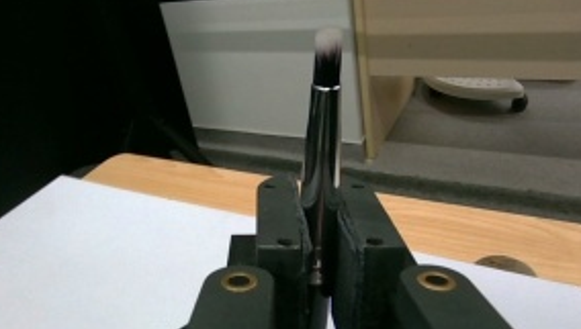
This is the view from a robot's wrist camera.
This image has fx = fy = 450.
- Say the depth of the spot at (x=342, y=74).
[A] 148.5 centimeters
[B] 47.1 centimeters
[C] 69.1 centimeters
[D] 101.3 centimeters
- A
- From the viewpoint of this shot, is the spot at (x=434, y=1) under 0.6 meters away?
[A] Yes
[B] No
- B
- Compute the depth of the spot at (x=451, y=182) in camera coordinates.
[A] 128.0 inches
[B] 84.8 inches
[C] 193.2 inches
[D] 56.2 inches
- D
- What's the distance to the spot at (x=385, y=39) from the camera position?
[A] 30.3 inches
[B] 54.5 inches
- B
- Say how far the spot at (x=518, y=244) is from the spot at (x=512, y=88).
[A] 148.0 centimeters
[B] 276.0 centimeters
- A
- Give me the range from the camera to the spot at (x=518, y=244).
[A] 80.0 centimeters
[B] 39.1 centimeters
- B
